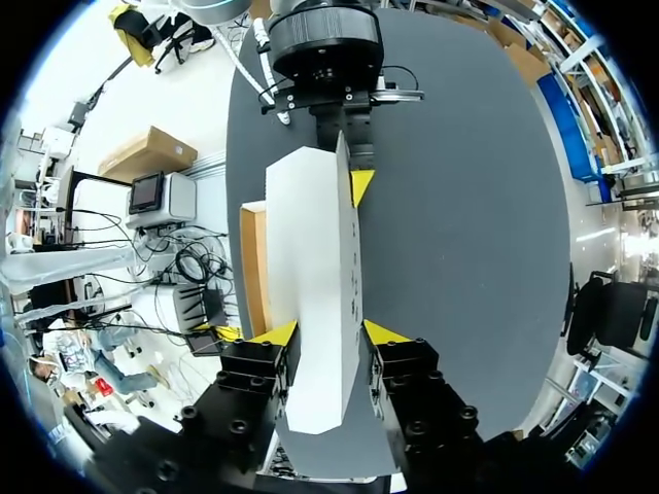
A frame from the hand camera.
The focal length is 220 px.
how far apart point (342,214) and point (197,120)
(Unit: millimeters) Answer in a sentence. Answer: Point (197,120) lies at a distance from point (342,214) of about 1558 millimetres.
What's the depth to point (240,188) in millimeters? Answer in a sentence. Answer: The image puts point (240,188) at a depth of 302 millimetres.
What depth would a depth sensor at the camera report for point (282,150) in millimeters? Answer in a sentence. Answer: The distance from the camera to point (282,150) is 297 millimetres.
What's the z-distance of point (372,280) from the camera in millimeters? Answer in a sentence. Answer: The distance between the lens and point (372,280) is 294 millimetres.
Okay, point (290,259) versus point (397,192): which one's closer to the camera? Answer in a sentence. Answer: In this photo, of point (290,259) and point (397,192), the one closer to the camera is point (290,259).
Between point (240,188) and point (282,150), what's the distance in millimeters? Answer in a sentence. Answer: A string stretched from point (240,188) to point (282,150) would measure 86 millimetres.
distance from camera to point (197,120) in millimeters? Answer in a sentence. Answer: Point (197,120) has a depth from the camera of 1076 millimetres.
